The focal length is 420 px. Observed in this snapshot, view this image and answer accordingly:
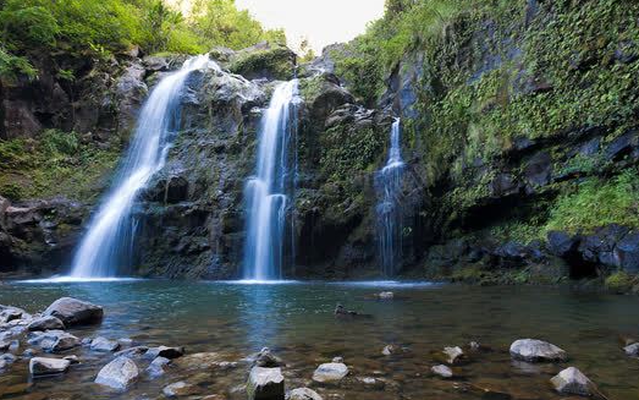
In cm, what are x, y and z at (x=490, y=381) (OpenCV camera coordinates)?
(141, 149, 346)

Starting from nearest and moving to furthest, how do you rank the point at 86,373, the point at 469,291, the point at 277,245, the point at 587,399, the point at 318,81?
1. the point at 587,399
2. the point at 86,373
3. the point at 469,291
4. the point at 277,245
5. the point at 318,81

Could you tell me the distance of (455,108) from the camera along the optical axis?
1424 centimetres

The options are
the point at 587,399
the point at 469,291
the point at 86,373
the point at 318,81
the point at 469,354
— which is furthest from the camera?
the point at 318,81

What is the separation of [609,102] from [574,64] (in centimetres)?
157

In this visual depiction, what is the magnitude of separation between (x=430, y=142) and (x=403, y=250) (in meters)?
3.82

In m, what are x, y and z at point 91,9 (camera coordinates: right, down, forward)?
(-12.28, -10.23, 22.04)

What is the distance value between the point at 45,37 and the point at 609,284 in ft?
76.1

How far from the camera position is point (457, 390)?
3.28 m

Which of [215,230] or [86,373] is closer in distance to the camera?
[86,373]

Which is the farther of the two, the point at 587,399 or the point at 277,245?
the point at 277,245

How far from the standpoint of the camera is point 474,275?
40.0ft

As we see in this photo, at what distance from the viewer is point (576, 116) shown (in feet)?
35.9

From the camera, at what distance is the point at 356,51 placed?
22607 millimetres

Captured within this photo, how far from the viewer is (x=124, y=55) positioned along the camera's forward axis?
2283 centimetres

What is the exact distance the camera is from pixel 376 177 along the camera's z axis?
14463 millimetres

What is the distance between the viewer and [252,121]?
55.4 feet

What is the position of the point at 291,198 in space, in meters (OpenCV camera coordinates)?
(-1.01, -0.04, 14.78)

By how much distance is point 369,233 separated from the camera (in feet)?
45.7

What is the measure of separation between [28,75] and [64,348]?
18.4 metres

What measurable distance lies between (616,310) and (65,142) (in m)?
20.5

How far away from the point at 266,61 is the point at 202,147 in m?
8.19

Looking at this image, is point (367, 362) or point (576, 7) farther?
point (576, 7)
